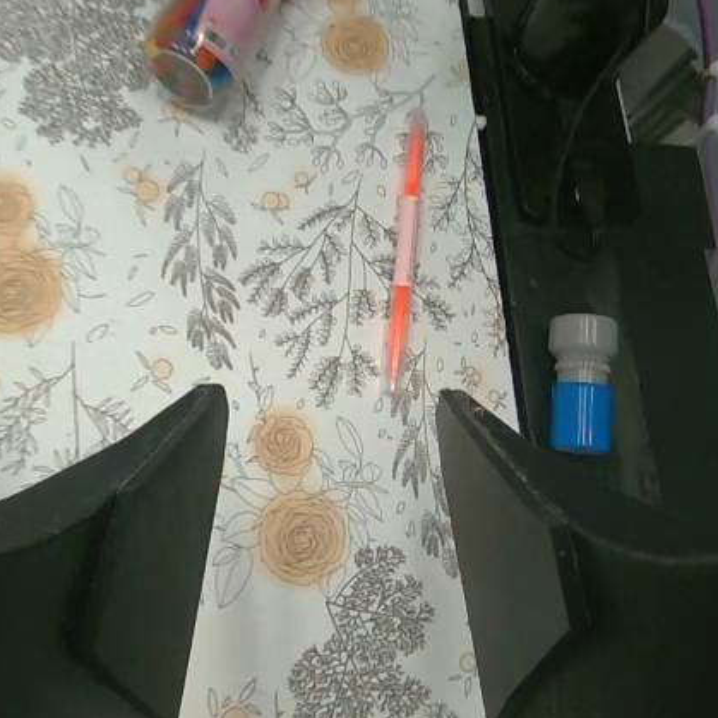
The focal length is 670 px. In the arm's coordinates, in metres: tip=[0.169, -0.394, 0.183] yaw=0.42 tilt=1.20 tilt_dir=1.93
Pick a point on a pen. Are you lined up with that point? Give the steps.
Pen: pixel (415, 143)
Going straight down, the gripper lands at: (275, 472)
Error right in the image ≈ 0.066 m
Error up in the image ≈ 0.169 m
Image right, in the arm's axes = (cos(yaw), sin(yaw)) = (cos(0.42), sin(0.42)) = (0.913, 0.408)
Image up, in the arm's axes = (-sin(yaw), cos(yaw)) = (-0.408, 0.913)
Move = error right × image right + error up × image up = 0.066 × (0.913, 0.408) + 0.169 × (-0.408, 0.913) = (-0.009, 0.181) m
New position = tip + move = (0.169, -0.394) + (-0.009, 0.181) = (0.160, -0.213) m
Length of the move = √((-0.009)² + 0.181²) = 0.181 m
Lined up (within 0.02 m)? 0.181 ≥ 0.02, so no
